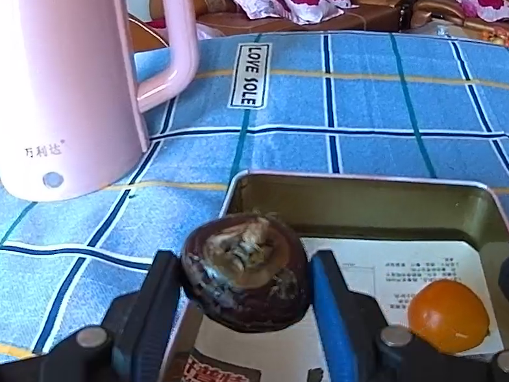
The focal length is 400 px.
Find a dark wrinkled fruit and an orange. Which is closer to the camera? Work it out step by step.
Dark wrinkled fruit: at (246, 278), depth ~ 10.4 cm
Orange: at (448, 315), depth ~ 14.8 cm
Compare the depths: 10.4 < 14.8
Answer: dark wrinkled fruit
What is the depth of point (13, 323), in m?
0.179
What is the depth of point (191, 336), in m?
0.162
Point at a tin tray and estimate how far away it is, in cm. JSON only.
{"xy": [359, 188], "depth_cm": 21.5}
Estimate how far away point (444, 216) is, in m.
0.214
